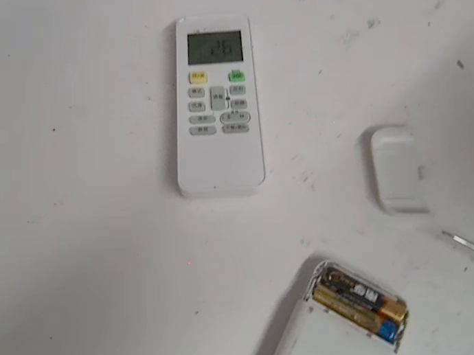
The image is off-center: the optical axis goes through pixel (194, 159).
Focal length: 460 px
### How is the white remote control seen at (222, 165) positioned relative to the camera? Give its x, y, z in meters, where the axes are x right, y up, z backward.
[0.017, -0.007, -0.283]

